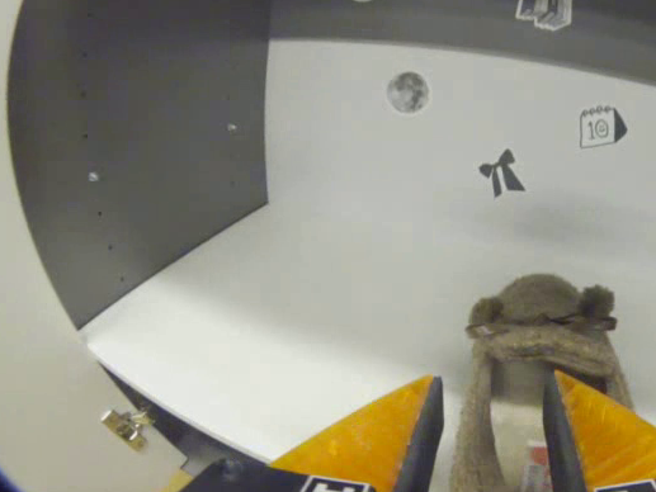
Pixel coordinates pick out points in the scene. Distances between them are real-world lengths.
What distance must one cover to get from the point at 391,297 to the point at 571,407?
0.20 meters

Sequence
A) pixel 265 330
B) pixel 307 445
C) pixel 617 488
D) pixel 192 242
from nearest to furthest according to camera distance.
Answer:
1. pixel 617 488
2. pixel 307 445
3. pixel 265 330
4. pixel 192 242

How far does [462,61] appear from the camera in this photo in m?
0.28

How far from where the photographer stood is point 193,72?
0.31 metres

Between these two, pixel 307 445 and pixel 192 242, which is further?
pixel 192 242

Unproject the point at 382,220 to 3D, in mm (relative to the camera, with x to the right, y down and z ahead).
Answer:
(55, -29, 404)

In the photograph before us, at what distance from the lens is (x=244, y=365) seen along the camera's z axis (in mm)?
253

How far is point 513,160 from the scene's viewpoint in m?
0.30

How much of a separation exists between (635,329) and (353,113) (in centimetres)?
32.5

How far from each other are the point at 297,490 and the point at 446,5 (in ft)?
1.16

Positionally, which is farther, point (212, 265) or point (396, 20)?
point (212, 265)

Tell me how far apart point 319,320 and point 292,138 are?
221 mm

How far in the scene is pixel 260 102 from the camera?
0.40 m

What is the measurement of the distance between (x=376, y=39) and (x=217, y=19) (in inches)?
5.87

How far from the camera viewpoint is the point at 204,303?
315 millimetres

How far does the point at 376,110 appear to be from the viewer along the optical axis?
1.138ft

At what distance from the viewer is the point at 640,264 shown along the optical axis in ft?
0.93

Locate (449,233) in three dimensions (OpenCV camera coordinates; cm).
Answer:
(11.5, -1.3, 37.2)

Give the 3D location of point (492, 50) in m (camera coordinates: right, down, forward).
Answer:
(0.117, -0.178, 0.267)

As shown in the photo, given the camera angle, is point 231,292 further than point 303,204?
No

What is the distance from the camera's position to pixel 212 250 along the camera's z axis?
38.9 cm

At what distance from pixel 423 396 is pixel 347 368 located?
119 mm

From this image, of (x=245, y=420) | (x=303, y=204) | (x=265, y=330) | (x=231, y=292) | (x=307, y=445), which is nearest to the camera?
(x=307, y=445)
